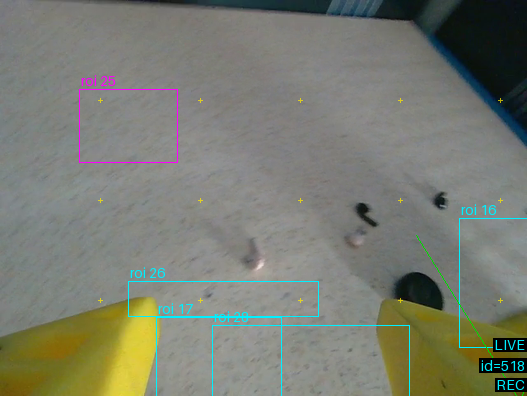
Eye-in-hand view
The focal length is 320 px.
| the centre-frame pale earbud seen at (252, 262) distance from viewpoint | 300 mm. |
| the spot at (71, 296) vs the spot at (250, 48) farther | The spot at (250, 48). |
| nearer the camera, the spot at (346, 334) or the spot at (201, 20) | The spot at (346, 334). |
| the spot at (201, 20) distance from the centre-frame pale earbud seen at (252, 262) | 383 mm. |
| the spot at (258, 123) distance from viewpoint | 402 mm. |
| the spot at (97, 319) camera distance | 74 mm. |
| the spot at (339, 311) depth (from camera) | 303 mm. |
